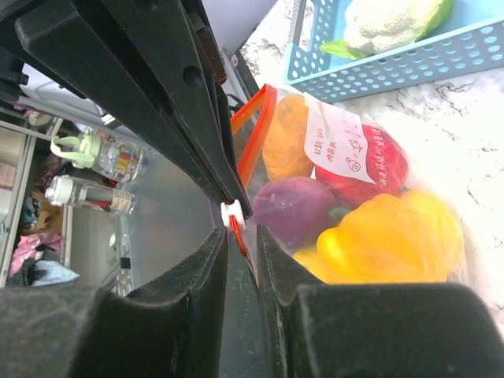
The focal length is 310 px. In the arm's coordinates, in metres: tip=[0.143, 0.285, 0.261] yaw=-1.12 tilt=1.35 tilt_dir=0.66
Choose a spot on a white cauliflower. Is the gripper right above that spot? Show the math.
White cauliflower: pixel (380, 27)
Going straight down, the gripper lands at: (245, 232)
Gap right in the picture ≈ 0.039 m
Gap up in the picture ≈ 0.252 m
Picture right, in the arm's axes = (cos(yaw), sin(yaw)) = (cos(-1.12), sin(-1.12)) = (0.436, -0.900)
Picture up, in the arm's axes = (-sin(yaw), cos(yaw)) = (0.900, 0.436)
Move = gap right · picture right + gap up · picture up = 0.039 · (0.436, -0.900) + 0.252 · (0.900, 0.436) = (0.244, 0.075) m
Target = tip + move = (0.143, 0.285) + (0.244, 0.075) = (0.387, 0.360) m
Distance to move = √(0.244² + 0.075²) = 0.255 m
Lined up (within 0.02 m)? 0.255 ≥ 0.02, so no
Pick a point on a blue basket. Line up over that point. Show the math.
Blue basket: pixel (466, 45)
Going straight down, the gripper lands at: (245, 232)
Gap right in the picture ≈ 0.101 m
Gap up in the picture ≈ 0.186 m
Picture right, in the arm's axes = (cos(yaw), sin(yaw)) = (cos(-1.12), sin(-1.12)) = (0.436, -0.900)
Picture up, in the arm's axes = (-sin(yaw), cos(yaw)) = (0.900, 0.436)
Move = gap right · picture right + gap up · picture up = 0.101 · (0.436, -0.900) + 0.186 · (0.900, 0.436) = (0.211, -0.010) m
Target = tip + move = (0.143, 0.285) + (0.211, -0.010) = (0.354, 0.275) m
Distance to move = √(0.211² + (-0.010)²) = 0.211 m
Lined up to begin with (within 0.02 m)? 0.211 ≥ 0.02, so no
